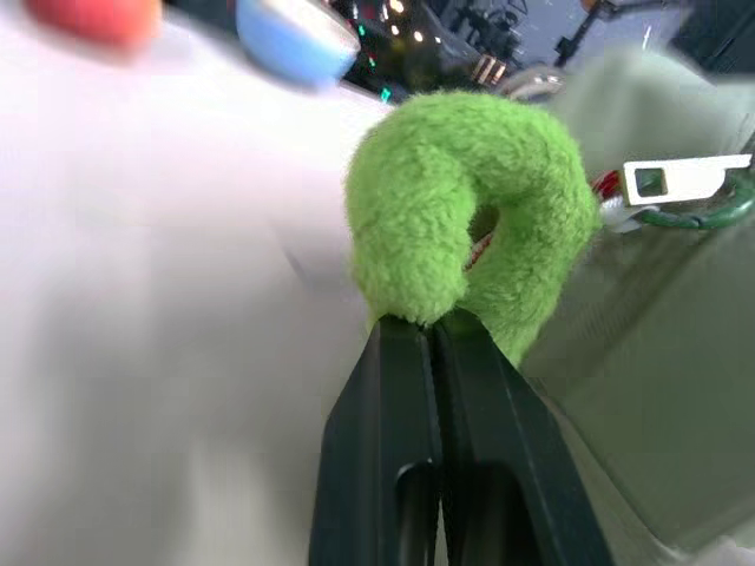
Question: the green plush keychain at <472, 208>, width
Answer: Close to 4.8 centimetres.

